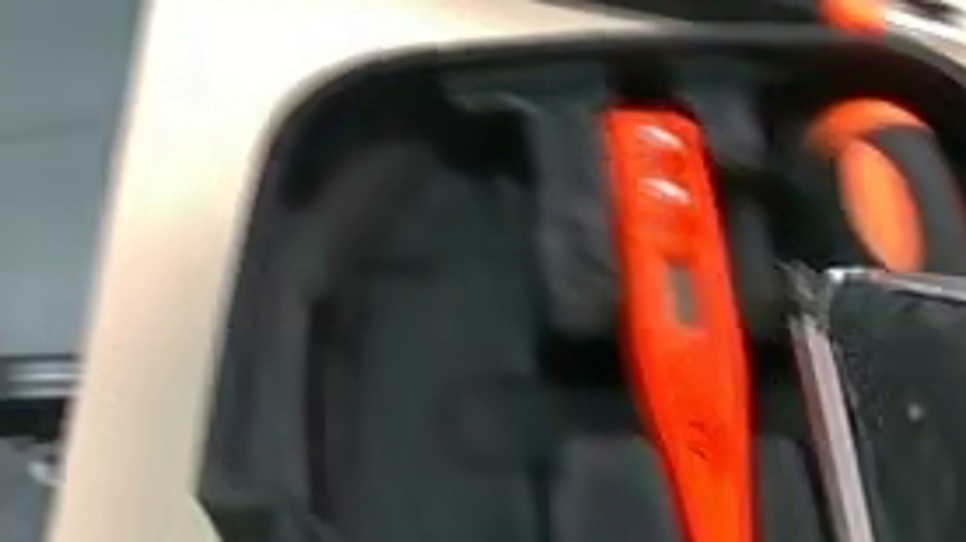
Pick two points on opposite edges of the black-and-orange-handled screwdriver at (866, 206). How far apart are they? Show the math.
Physical span ≈ 2.8 cm
Edges: (808, 229), (952, 174)
Apparent span = sqrt((952 - 808)^2 + (229 - 174)^2) = 154 px
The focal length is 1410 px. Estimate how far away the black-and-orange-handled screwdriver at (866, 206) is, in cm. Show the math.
Depth = focal length * physical span / apparent span = 1410 * 2.8 / 154 = 25.6 cm
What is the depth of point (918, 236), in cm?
24.3
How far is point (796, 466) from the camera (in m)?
0.223
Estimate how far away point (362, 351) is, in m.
0.257
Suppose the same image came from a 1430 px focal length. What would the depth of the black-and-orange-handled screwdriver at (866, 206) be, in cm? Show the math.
Depth = focal length * physical span / apparent span = 1430 * 2.8 / 154 = 26.0 cm
